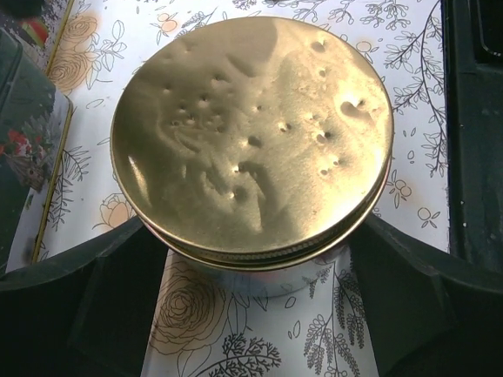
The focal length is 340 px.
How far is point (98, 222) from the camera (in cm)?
16.5
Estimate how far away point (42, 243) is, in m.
0.16
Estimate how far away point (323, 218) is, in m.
0.08
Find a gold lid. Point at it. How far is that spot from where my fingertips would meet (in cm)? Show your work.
Where the fingertips would meet: pixel (259, 212), depth ≈ 14.9 cm
Gold lid: pixel (253, 128), depth ≈ 9.6 cm
Ahead = object depth - fingertip depth = 9.6 - 14.9 = -5.3 cm
Right of the fingertips ≈ -0.1 cm
Down from the fingertips ≈ -3.0 cm
Total distance = sqrt(ahead^2 + right^2 + down^2) = sqrt((-5.3)^2 + (-0.1)^2 + (-3.0)^2) = 6.1 cm
